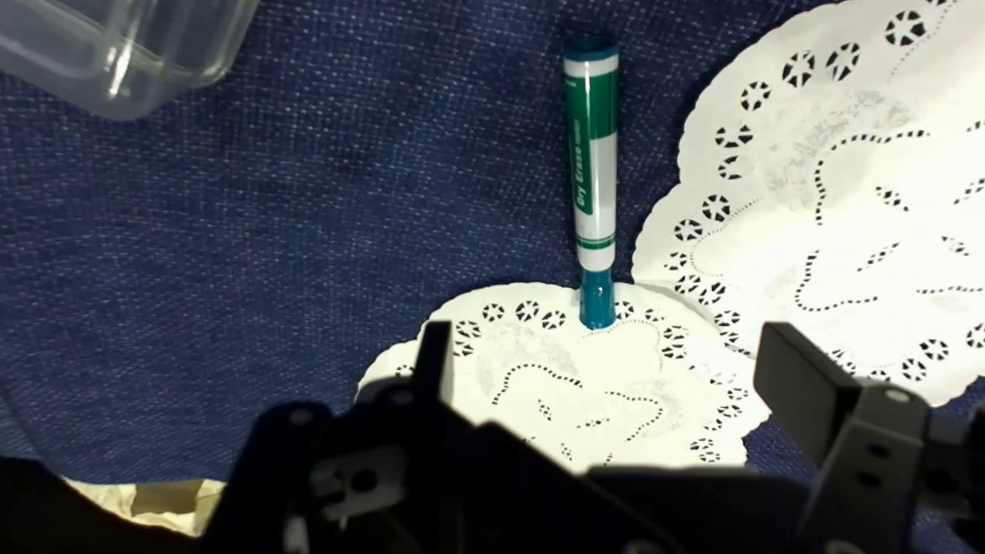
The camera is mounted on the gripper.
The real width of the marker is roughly 1.8 cm.
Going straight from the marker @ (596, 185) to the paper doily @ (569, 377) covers 12.9 cm.
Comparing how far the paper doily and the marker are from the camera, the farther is the paper doily.
